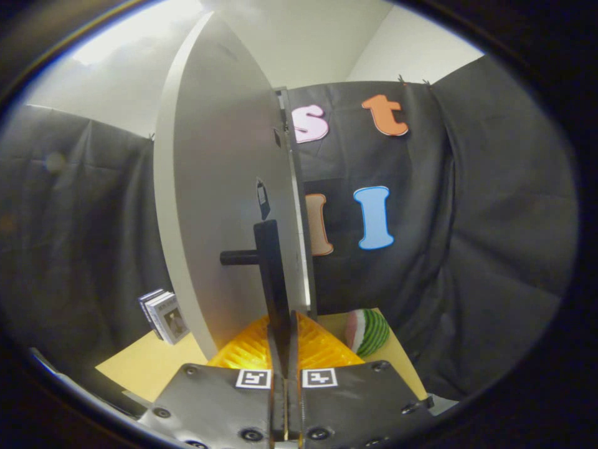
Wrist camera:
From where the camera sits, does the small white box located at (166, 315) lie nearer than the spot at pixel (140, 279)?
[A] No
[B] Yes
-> B
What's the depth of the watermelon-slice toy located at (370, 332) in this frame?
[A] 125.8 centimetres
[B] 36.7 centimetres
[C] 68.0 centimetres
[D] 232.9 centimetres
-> B
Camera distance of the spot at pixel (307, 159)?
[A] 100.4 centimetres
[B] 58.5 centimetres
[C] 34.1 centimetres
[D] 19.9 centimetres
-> B
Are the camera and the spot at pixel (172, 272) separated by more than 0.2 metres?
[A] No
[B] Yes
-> A
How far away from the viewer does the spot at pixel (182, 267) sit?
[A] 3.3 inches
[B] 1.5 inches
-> A
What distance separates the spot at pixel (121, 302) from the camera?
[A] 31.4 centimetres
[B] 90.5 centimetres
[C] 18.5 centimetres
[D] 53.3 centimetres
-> D
